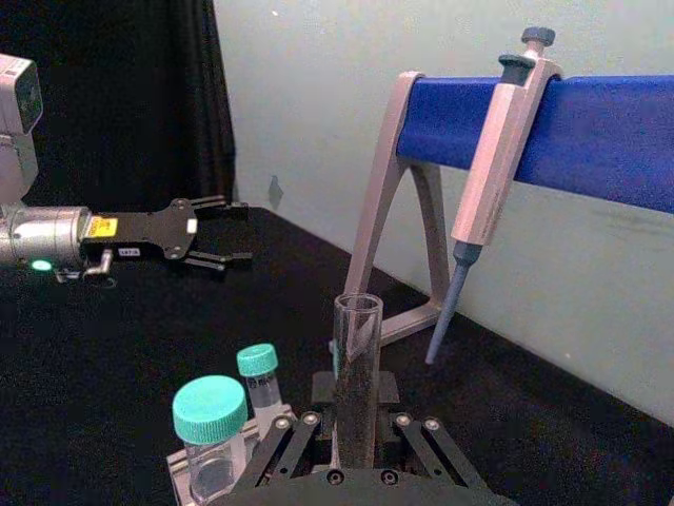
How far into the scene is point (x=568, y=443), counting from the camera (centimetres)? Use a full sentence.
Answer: The depth of point (x=568, y=443) is 32.3 cm.
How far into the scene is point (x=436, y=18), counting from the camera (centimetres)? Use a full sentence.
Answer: The depth of point (x=436, y=18) is 44.3 cm.
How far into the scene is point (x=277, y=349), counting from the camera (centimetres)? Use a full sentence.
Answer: The depth of point (x=277, y=349) is 44.0 cm.
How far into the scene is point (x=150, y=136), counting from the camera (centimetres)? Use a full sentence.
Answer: The depth of point (x=150, y=136) is 90.7 cm.
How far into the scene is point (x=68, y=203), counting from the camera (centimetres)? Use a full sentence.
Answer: The depth of point (x=68, y=203) is 85.5 cm.
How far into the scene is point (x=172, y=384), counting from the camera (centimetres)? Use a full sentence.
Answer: The depth of point (x=172, y=384) is 38.6 cm.
